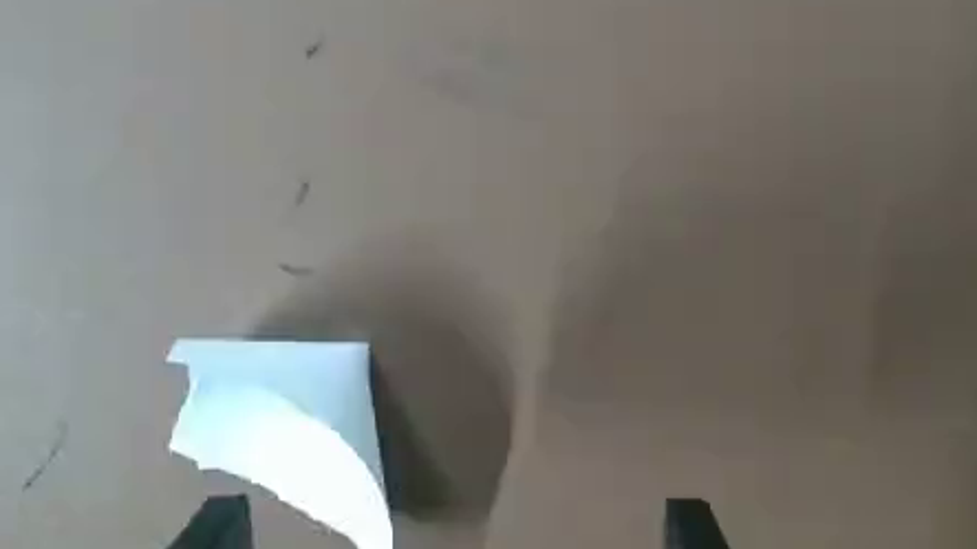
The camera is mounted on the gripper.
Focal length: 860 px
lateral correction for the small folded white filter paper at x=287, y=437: Left by 44mm.
